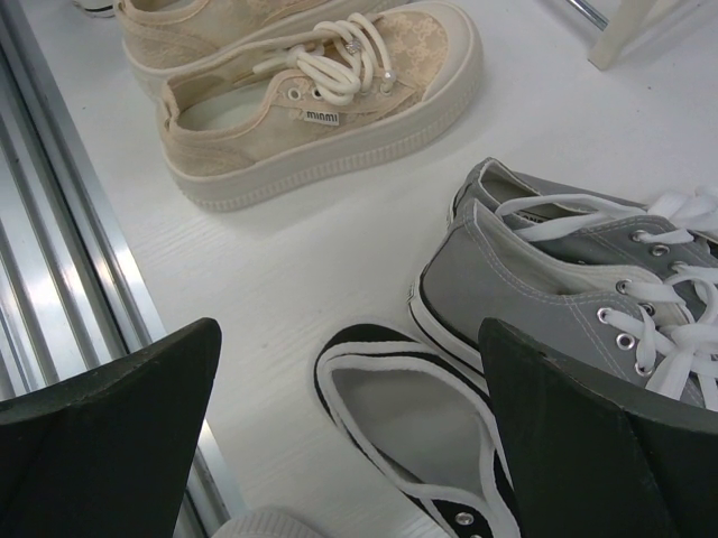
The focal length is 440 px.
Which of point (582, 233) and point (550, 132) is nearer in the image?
point (582, 233)

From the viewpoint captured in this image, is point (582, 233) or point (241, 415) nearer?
point (582, 233)

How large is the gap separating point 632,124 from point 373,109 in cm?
20.8

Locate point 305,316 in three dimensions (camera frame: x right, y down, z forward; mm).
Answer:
(-38, 31, 312)

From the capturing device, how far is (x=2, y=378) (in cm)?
31.0

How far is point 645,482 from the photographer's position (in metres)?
0.066

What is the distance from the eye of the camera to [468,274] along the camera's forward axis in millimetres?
240

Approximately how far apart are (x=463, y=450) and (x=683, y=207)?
0.616ft

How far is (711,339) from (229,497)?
288 millimetres

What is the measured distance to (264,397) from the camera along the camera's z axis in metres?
0.299

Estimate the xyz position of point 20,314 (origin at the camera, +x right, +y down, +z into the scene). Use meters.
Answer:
(-0.251, 0.031, 0.322)

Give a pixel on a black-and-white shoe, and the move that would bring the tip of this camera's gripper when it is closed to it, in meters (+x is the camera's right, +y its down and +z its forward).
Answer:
(415, 426), offset (0.041, 0.080, 0.135)

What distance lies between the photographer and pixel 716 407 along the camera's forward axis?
21.0 centimetres

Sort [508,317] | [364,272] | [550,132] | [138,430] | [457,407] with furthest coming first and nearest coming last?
[550,132]
[364,272]
[457,407]
[508,317]
[138,430]

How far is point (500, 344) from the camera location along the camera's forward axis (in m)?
0.131

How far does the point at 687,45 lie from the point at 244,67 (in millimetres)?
354

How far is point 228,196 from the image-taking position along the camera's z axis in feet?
1.041

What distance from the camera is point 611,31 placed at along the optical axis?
32.6cm
